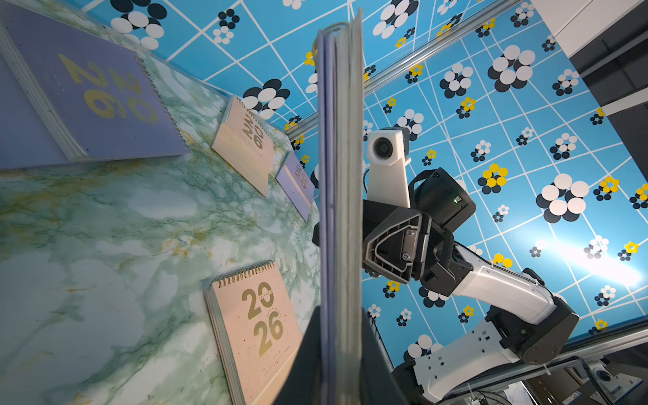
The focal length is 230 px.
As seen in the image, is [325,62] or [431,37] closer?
[325,62]

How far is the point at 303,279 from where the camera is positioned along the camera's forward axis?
52.5cm

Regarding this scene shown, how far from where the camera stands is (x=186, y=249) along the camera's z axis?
28.4 cm

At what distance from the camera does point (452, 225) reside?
0.307 metres

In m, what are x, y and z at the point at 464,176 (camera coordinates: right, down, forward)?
(0.440, -0.045, 0.773)

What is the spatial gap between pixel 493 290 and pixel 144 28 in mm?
678

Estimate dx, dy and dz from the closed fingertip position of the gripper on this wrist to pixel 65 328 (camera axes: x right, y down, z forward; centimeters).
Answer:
(-19.8, 4.5, 7.1)

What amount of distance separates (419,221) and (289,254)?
371mm

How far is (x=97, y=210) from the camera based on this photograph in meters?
0.217

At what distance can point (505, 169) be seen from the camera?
29.08 inches

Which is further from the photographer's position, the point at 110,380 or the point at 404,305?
the point at 404,305

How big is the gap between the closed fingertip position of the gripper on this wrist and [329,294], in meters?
0.042

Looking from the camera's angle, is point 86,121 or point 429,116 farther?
point 429,116

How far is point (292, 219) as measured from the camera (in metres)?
0.614

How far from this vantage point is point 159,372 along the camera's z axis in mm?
206

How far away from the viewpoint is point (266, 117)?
0.766 m

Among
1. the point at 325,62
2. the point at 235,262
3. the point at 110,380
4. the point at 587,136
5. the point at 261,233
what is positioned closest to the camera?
the point at 325,62

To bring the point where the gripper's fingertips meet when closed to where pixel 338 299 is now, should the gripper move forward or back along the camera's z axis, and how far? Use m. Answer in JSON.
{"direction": "back", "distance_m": 0.035}

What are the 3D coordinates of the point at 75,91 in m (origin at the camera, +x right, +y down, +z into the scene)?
(-0.266, -0.094, 0.231)

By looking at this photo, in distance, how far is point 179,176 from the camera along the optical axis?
324mm

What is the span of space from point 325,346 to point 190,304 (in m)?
0.267

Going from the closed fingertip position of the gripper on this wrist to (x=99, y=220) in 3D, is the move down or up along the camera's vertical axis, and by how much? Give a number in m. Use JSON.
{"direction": "up", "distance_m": 0.023}

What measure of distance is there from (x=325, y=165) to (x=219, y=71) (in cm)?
57.9

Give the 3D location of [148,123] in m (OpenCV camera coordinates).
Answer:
(-0.244, -0.082, 0.295)

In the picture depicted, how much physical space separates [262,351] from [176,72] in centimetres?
46.4

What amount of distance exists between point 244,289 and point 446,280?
28.1 centimetres

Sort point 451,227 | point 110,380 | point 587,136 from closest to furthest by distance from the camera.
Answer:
point 110,380 → point 451,227 → point 587,136
